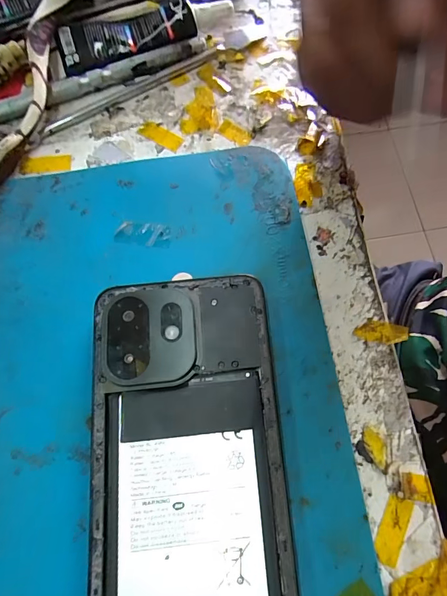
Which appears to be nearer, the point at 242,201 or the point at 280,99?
the point at 242,201

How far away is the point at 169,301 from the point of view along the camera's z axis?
170mm

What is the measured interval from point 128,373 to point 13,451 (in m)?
0.057

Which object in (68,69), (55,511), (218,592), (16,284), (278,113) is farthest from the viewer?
(68,69)

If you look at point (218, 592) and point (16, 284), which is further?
point (16, 284)

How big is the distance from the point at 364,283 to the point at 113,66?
7.22 inches

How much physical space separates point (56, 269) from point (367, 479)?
0.170m

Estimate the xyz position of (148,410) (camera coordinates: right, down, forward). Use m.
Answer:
(-0.028, 0.048, 0.155)

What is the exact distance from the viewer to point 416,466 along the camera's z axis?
14.2cm

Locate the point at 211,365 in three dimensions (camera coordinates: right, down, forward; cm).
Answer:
(-0.3, 3.0, 15.9)

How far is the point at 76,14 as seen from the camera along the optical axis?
0.248 meters

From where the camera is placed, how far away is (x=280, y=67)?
23.1 cm

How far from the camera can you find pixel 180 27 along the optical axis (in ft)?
0.769

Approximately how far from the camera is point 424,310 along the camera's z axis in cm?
41.7

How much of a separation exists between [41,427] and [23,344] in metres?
0.039

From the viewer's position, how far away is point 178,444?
0.148 m

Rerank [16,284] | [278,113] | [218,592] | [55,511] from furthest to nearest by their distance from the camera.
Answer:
[278,113], [16,284], [55,511], [218,592]

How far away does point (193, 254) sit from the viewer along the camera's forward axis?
0.620 ft

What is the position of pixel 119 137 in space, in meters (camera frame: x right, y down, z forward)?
(-0.052, -0.084, 0.223)

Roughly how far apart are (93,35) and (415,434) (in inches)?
10.61

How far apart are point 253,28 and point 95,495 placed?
0.872 ft

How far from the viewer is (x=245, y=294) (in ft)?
0.557

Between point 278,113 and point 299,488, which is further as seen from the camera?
point 278,113
